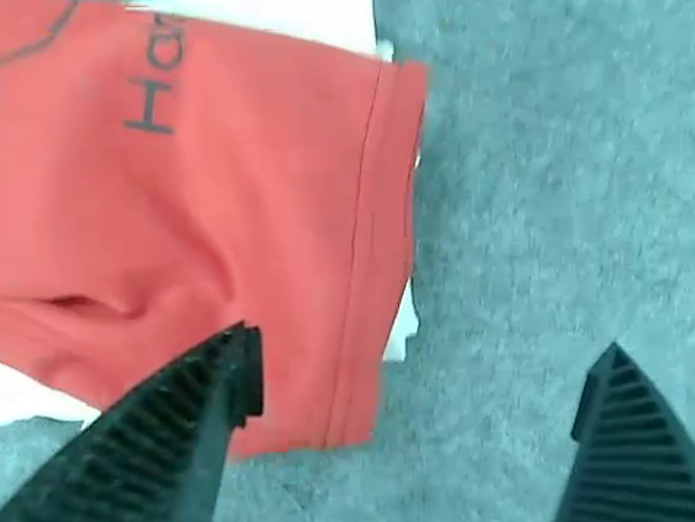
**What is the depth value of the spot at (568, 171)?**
30.0cm.

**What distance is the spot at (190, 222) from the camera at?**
22.3cm.

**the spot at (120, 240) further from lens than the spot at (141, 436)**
Yes.

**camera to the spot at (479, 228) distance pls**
29.0cm.

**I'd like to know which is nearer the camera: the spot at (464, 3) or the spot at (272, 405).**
The spot at (272, 405).

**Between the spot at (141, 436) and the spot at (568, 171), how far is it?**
24.8cm.

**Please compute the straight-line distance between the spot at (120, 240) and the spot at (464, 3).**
17.6cm.

